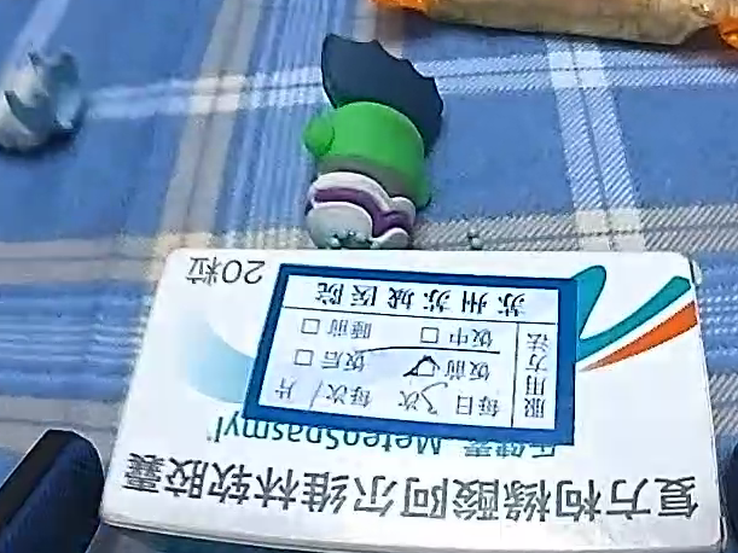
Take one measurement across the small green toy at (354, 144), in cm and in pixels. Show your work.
True size ~ 2.4 cm
Endpoints: (302, 137), (429, 156)
Size in pixels = sqrt((429 - 302)**2 + (156 - 137)**2) = 128 px
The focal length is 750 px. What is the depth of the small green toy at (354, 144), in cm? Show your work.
Distance = focal length * true size / size in pixels = 750 * 2.4 / 128 = 14.1 cm
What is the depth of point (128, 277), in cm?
14.4
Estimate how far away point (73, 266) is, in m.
0.15
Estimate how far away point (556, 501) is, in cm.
9.3
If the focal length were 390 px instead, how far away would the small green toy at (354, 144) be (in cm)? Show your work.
Distance = focal length * true size / size in pixels = 390 * 2.4 / 128 = 7.3 cm
